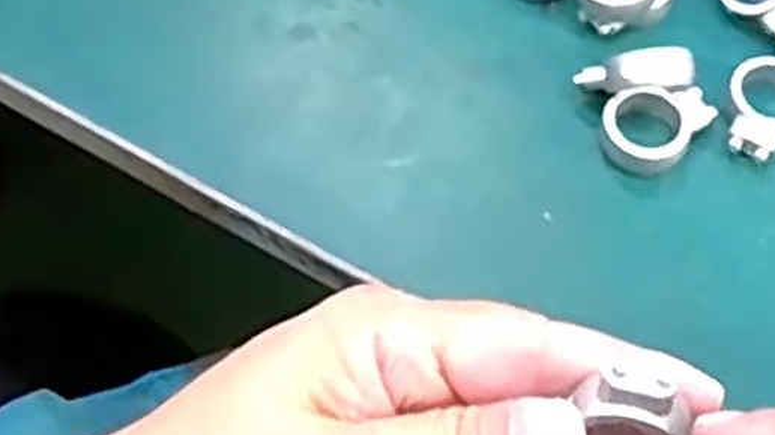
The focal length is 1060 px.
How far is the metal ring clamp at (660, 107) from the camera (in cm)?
31.0
